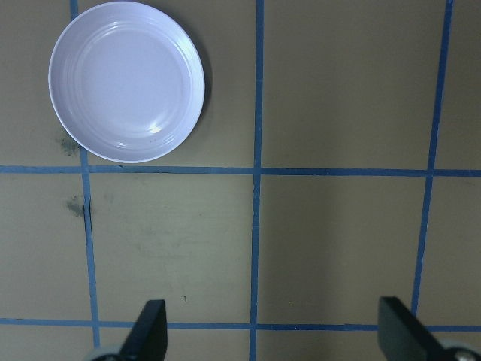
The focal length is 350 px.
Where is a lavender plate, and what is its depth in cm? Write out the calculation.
Position in the image: (127, 82)
Edges: (48, 81), (204, 81)
Span in the image = 204 - 48 = 156 px
Physical span ≈ 19.7 cm
Distance from the camera = focal length * physical span / span in the image = 350 * 19.7 / 156 = 44.2 cm
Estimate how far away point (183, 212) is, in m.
0.49
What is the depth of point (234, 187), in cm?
48.5
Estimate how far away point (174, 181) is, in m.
0.48
